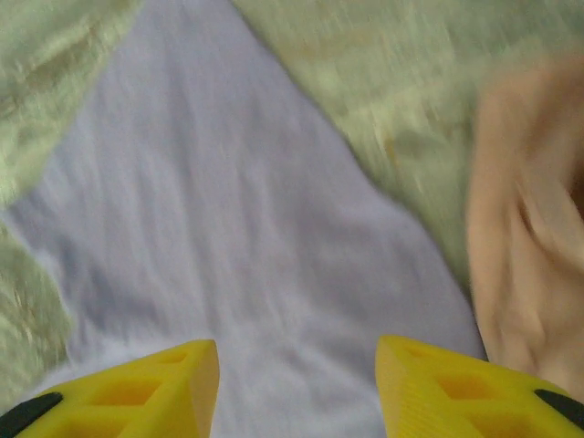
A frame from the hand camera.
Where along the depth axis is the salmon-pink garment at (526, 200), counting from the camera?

12.0 cm

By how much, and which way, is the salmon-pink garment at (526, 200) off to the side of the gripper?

Right: 7.8 cm

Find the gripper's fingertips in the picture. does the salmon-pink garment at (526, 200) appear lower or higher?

Higher

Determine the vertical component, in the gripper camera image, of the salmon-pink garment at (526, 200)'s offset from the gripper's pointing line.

Up: 2.6 cm

